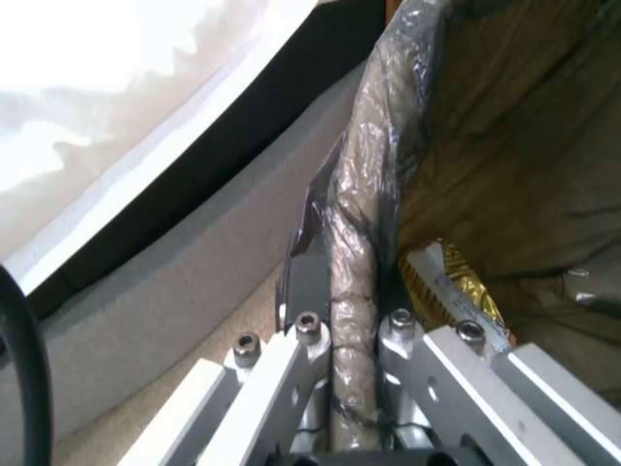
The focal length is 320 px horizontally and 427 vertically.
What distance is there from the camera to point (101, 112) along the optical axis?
29.2 centimetres

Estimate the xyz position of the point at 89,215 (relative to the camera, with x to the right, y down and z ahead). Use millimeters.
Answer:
(-219, -17, 318)

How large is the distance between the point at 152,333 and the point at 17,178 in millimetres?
262

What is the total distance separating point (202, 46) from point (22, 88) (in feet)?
0.516

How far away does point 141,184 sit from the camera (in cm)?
33.9

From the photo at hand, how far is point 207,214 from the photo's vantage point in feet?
1.555

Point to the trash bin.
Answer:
(362, 193)

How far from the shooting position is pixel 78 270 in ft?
1.281

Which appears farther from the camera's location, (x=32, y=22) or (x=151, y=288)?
(x=151, y=288)

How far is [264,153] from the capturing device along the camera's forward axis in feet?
1.737

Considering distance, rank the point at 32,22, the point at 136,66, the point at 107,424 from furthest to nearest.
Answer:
the point at 107,424, the point at 136,66, the point at 32,22

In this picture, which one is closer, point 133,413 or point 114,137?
point 114,137

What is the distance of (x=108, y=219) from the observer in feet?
1.079

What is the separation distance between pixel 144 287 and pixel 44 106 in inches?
8.67

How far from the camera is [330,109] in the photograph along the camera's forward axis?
0.614 meters

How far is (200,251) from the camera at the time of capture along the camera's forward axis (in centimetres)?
48.2

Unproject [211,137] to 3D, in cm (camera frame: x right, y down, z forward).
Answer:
(-13.5, -10.4, 44.0)

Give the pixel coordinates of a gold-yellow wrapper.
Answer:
(453,291)

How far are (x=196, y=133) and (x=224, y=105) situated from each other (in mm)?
41
